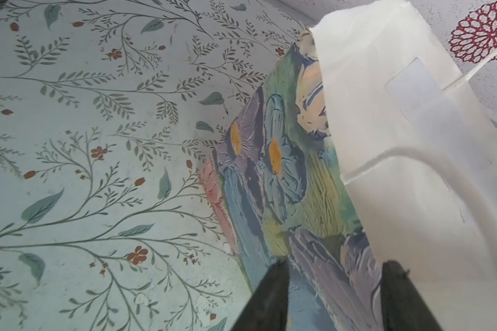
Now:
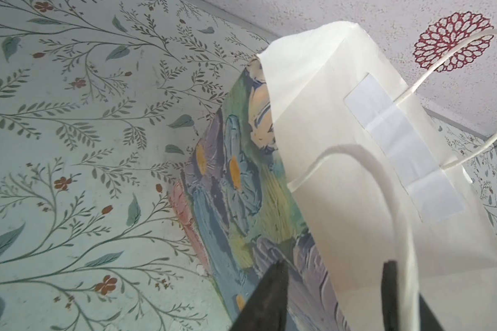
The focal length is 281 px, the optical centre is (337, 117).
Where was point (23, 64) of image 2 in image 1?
[64, 33]
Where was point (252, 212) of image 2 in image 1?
[293, 200]
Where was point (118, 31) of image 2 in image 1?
[153, 4]
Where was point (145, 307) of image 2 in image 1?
[174, 280]
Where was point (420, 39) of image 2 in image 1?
[458, 26]
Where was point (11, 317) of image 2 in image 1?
[51, 278]
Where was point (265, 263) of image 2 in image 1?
[303, 255]
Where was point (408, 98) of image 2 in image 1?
[460, 87]
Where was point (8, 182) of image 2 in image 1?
[48, 148]
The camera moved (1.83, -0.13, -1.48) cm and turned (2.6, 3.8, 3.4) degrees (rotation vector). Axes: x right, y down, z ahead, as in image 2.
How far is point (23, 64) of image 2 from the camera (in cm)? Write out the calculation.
In image 1: (64, 33)
Lens distortion: small, but non-square pixels can throw off triangulation
Estimated depth ~ 31.1 cm
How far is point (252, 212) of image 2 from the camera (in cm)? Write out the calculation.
In image 1: (293, 200)
Lens distortion: small, but non-square pixels can throw off triangulation
Estimated depth ~ 15.8 cm
